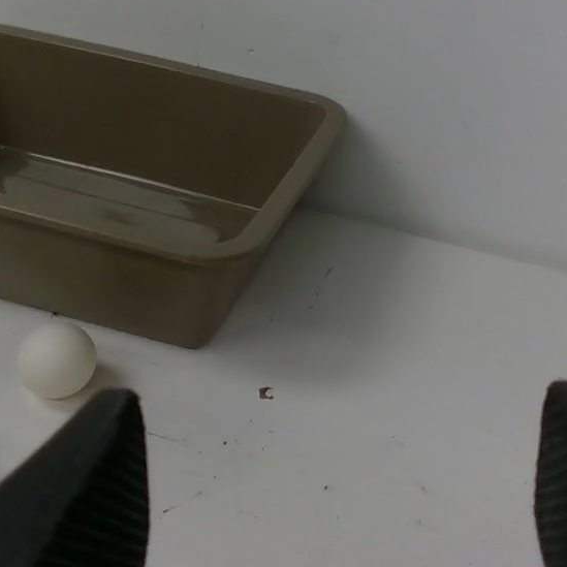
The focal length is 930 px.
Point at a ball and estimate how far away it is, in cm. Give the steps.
Pixel: (59, 353)
Opposite edges: (18, 360), (96, 360)
Size in pixels = 96 - 18 = 78 px
Physical size ≈ 4.0 cm
Distance = focal length × physical size / size in pixels = 930 × 4.0 / 78 = 47.7 cm
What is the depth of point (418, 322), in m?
0.607
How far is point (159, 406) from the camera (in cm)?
51.5
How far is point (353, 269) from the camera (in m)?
0.652
